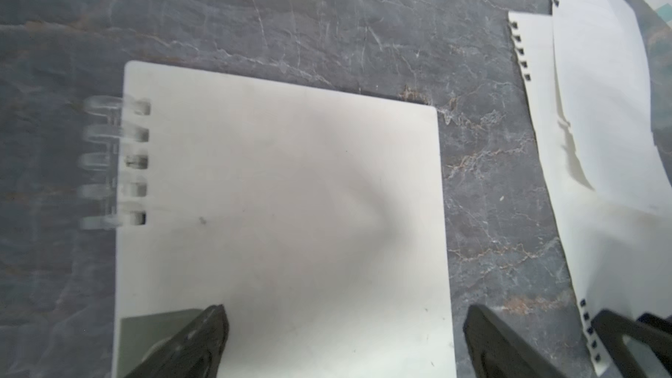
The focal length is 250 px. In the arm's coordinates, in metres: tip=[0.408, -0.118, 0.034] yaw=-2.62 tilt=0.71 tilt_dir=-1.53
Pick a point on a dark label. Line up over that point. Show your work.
Dark label: at (148, 332)
Where the gripper would land: (322, 304)
Offset right in the picture ~ -0.067 m
Offset up in the picture ~ -0.003 m
Picture right, in the arm's axes = (cos(yaw), sin(yaw)) = (cos(-2.62), sin(-2.62)) = (-0.867, -0.498)
Picture up, in the arm's axes = (-sin(yaw), cos(yaw)) = (0.498, -0.867)
Move = offset right * picture right + offset up * picture up = -0.067 * (-0.867, -0.498) + (-0.003) * (0.498, -0.867) = (0.057, 0.036) m
Goal = tip + move = (0.408, -0.118) + (0.057, 0.036) = (0.465, -0.082) m
Length of the move = sqrt(0.057**2 + 0.036**2) = 0.067 m
Lined up to begin with (within 0.02 m)? 0.067 >= 0.02, so no
